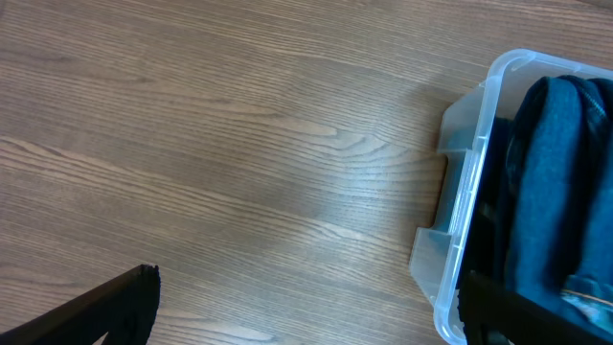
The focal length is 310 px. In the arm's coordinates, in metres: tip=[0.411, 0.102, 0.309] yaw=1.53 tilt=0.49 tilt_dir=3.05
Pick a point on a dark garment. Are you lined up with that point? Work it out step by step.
Dark garment: pixel (558, 151)
Going straight down, the gripper lands at: (300, 206)
Offset right in the image ~ 0.221 m
Offset up in the image ~ 0.062 m
Image right, in the arm's axes = (cos(yaw), sin(yaw)) = (cos(1.53), sin(1.53)) = (0.041, 0.999)
Image up, in the arm's axes = (-sin(yaw), cos(yaw)) = (-0.999, 0.041)
Move = offset right * image right + offset up * image up = 0.221 * (0.041, 0.999) + 0.062 * (-0.999, 0.041) = (-0.053, 0.223) m
New position = tip + move = (0.411, 0.102) + (-0.053, 0.223) = (0.358, 0.325) m
Length of the move = sqrt((-0.053)**2 + 0.223**2) = 0.229 m
Lined up (within 0.02 m)? 0.229 >= 0.02, so no
